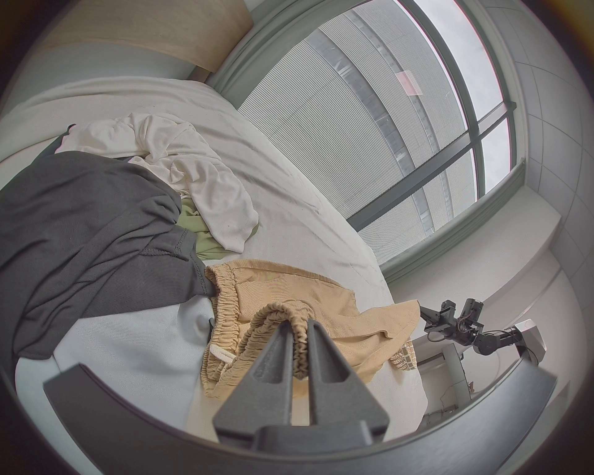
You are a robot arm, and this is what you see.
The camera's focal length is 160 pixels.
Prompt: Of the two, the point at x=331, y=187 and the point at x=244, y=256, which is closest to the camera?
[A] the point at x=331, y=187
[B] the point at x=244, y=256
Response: B

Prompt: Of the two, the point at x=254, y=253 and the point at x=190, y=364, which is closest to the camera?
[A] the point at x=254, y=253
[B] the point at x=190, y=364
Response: B

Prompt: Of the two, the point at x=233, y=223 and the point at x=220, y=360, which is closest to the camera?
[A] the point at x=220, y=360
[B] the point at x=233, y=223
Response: A

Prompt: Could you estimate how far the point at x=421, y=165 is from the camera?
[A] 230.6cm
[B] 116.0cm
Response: B

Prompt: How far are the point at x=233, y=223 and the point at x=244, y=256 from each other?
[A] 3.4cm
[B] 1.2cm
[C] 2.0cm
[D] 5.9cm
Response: D

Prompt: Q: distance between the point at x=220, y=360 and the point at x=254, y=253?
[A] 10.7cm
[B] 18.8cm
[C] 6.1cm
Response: B

